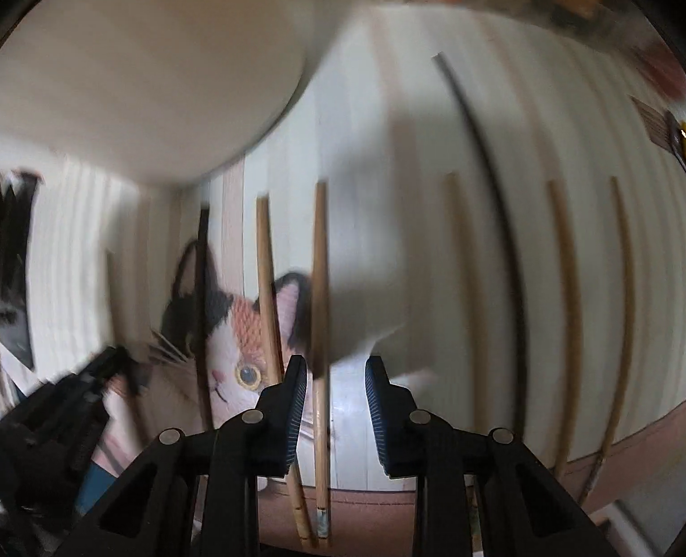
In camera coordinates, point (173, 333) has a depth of 14.2 cm.
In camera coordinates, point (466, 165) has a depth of 11.8 cm.
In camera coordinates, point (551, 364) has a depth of 10.8 cm.
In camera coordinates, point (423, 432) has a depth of 6.5 cm.
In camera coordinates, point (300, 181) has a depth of 13.1 cm.
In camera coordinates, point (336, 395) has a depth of 12.6 cm.
